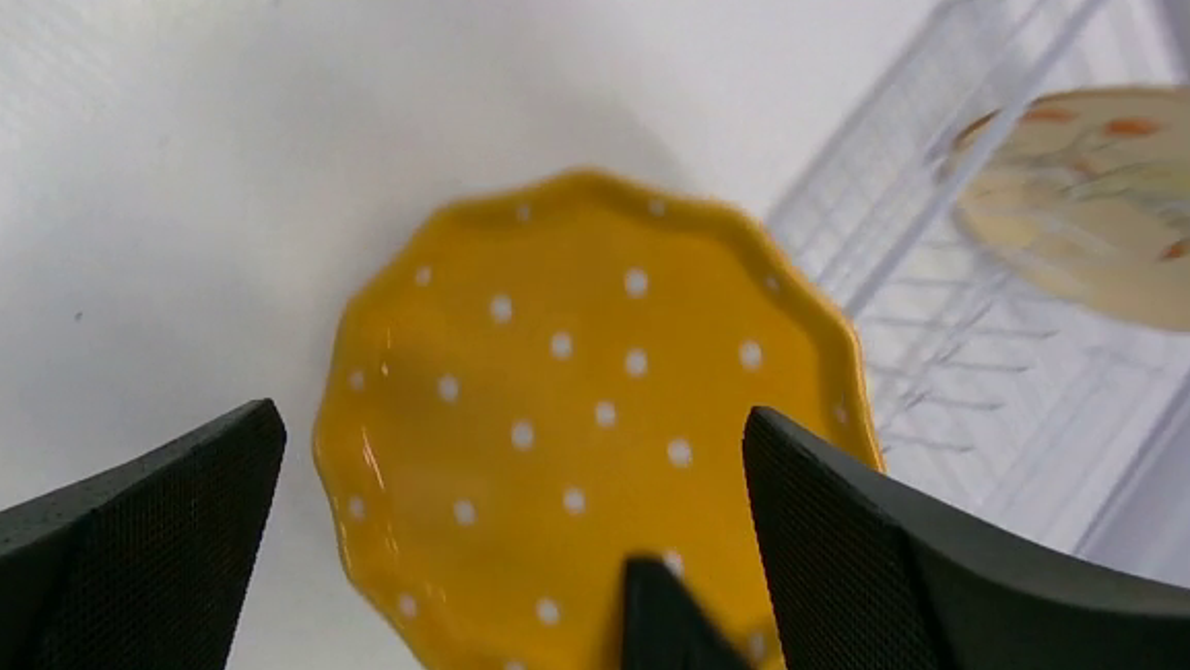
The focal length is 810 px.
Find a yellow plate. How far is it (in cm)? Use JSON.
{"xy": [588, 440], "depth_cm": 28.4}
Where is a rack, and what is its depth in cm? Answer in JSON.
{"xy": [957, 231], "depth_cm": 53.1}
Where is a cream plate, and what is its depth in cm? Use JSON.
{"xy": [1100, 203], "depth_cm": 47.3}
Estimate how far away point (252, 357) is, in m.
0.346
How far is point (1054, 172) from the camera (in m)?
0.474
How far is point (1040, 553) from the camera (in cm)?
8.3
